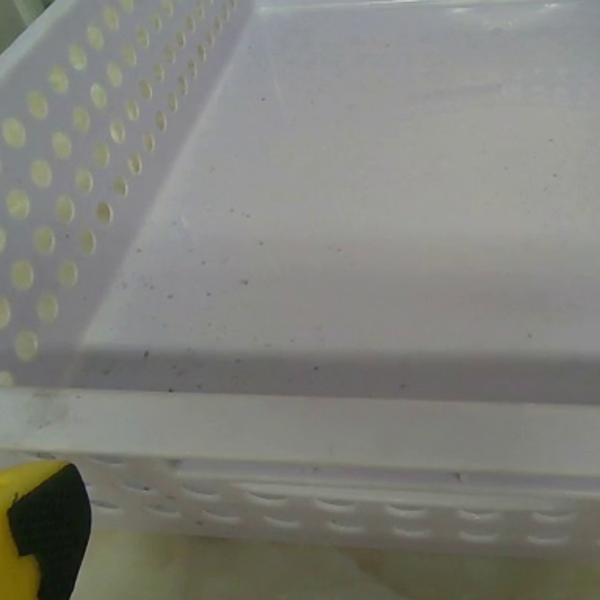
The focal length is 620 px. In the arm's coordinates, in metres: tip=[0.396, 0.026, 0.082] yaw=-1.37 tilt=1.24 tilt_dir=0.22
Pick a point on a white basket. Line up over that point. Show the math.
White basket: at (462, 254)
Going straight down, the gripper lands at: (389, 496)
Gap right in the picture ≈ 0.022 m
Gap up in the picture ≈ 0.117 m
Picture right, in the arm's axes = (cos(yaw), sin(yaw)) = (cos(-1.37), sin(-1.37)) = (0.199, -0.980)
Picture up, in the arm's axes = (-sin(yaw), cos(yaw)) = (0.980, 0.199)
Move = gap right * picture right + gap up * picture up = 0.022 * (0.199, -0.980) + 0.117 * (0.980, 0.199) = (0.119, 0.002) m
Goal = tip + move = (0.396, 0.026) + (0.119, 0.002) = (0.515, 0.028) m
Distance to move = sqrt(0.119^2 + 0.002^2) = 0.119 m
Already lined up (within 0.02 m)? 0.119 >= 0.02, so no
